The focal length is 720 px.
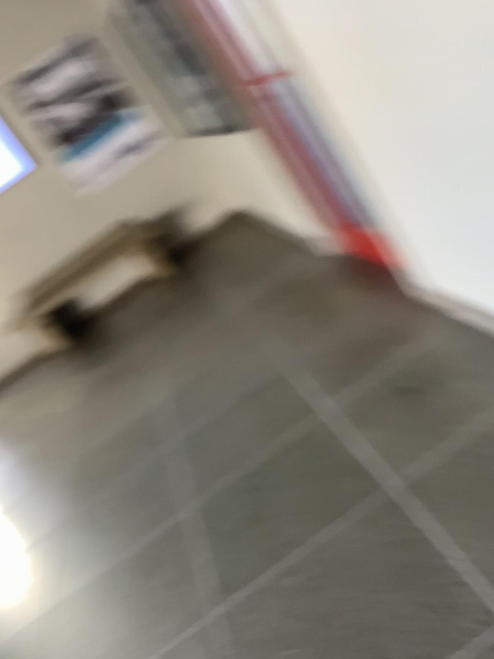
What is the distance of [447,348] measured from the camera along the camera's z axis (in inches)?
106

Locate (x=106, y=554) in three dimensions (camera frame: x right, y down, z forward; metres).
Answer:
(-0.59, 0.94, 2.94)

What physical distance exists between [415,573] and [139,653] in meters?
0.97

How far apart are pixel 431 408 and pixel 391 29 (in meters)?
1.21

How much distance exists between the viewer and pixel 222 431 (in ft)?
10.6

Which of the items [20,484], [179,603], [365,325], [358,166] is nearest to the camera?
[179,603]

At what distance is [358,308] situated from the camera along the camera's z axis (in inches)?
138

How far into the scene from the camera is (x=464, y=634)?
1614mm

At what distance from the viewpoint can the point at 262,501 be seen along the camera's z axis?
2568 millimetres

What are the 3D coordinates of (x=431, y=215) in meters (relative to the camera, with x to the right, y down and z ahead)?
(0.62, -0.38, 2.41)

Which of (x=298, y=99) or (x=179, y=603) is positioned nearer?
(x=179, y=603)

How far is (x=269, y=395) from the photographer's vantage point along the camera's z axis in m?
3.26

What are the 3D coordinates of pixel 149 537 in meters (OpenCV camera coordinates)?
(-0.39, 0.84, 2.85)

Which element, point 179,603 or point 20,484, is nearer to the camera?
point 179,603

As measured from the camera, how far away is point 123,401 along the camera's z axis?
447 centimetres

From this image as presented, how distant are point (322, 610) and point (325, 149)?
184 centimetres

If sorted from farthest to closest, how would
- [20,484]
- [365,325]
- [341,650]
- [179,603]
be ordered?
[20,484] → [365,325] → [179,603] → [341,650]

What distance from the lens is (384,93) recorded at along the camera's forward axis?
83.2 inches

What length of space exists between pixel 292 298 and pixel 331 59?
6.49ft

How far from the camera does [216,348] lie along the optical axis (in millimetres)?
4228

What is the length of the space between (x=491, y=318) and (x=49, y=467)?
2.86m

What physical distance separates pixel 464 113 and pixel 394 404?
113 cm
